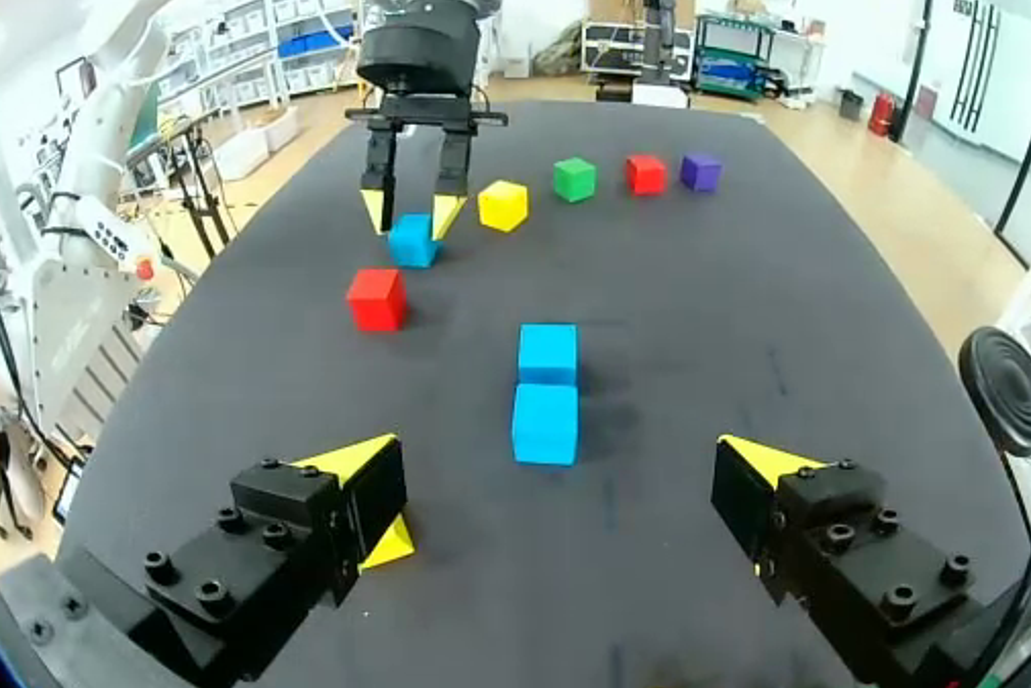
If the red cube located at [378, 297] and the blue cube located at [546, 413] traded places in a tray, with the blue cube located at [546, 413] moving to where the red cube located at [378, 297] is, which way in the image would the blue cube located at [546, 413] move, right or left?
Options: right | left
Answer: left
If you slide a card upward over the picture from the bottom, which of the blue cube located at [546, 413] or the green cube located at [572, 174] disappears later?
Options: the green cube | the blue cube
Answer: the green cube
From the camera's viewpoint, should the green cube located at [572, 174] be moved left or right to close the sideways gap to the red cube located at [378, 297]?
Options: right | left
Answer: left
